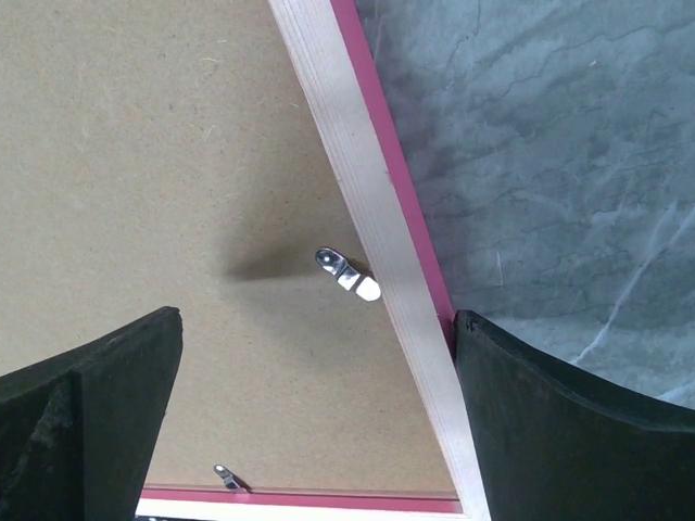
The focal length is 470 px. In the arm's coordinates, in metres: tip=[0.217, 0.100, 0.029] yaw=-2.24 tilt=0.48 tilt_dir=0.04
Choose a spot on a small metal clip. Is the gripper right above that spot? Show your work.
Small metal clip: pixel (354, 279)
Going straight down, the gripper lands at: (332, 289)
Offset right in the image ~ 0.008 m
Offset up in the image ~ 0.006 m
Image right, in the arm's axes = (cos(yaw), sin(yaw)) = (cos(-2.24), sin(-2.24)) = (-0.620, -0.784)
Image up, in the arm's axes = (-sin(yaw), cos(yaw)) = (0.784, -0.620)
Move = offset right * image right + offset up * image up = 0.008 * (-0.620, -0.784) + 0.006 * (0.784, -0.620) = (0.000, -0.010) m
Goal = tip + move = (0.217, 0.100) + (0.000, -0.010) = (0.217, 0.090) m
Distance to move = sqrt(0.000**2 + (-0.010)**2) = 0.010 m
Lined up (within 0.02 m)? 0.010 < 0.02, so yes
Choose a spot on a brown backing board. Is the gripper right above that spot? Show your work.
Brown backing board: pixel (99, 178)
Going straight down, the gripper lands at: (332, 289)
Offset right in the image ~ -0.093 m
Offset up in the image ~ 0.030 m
Image right, in the arm's axes = (cos(yaw), sin(yaw)) = (cos(-2.24), sin(-2.24)) = (-0.620, -0.784)
Image up, in the arm's axes = (-sin(yaw), cos(yaw)) = (0.784, -0.620)
Move = offset right * image right + offset up * image up = -0.093 * (-0.620, -0.784) + 0.030 * (0.784, -0.620) = (0.081, 0.054) m
Goal = tip + move = (0.217, 0.100) + (0.081, 0.054) = (0.298, 0.154) m
Distance to move = sqrt(0.081**2 + 0.054**2) = 0.097 m
Lined up (within 0.02 m)? 0.097 >= 0.02, so no
